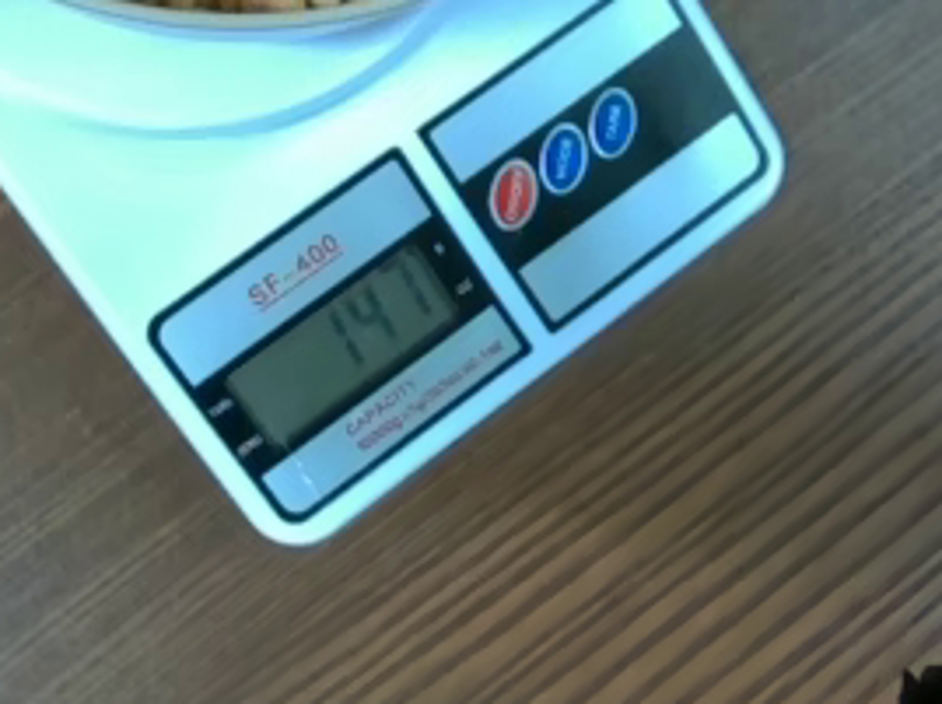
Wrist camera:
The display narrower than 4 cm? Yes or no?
Yes.

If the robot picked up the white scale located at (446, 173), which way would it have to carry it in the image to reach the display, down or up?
Down.

